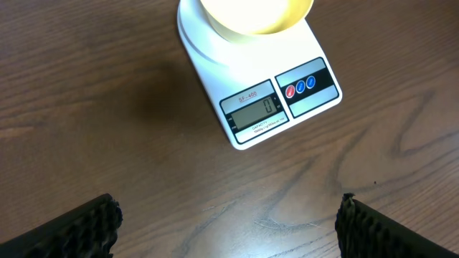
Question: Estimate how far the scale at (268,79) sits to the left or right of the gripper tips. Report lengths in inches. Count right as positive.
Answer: 1.7

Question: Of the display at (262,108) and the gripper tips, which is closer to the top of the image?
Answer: the display at (262,108)

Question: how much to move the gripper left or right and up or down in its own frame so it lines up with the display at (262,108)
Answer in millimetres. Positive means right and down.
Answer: [36, 26]

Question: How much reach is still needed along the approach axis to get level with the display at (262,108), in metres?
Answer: 0.184

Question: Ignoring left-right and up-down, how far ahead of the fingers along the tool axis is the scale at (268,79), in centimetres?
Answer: 20.2

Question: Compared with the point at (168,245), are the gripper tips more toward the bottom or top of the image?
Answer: top

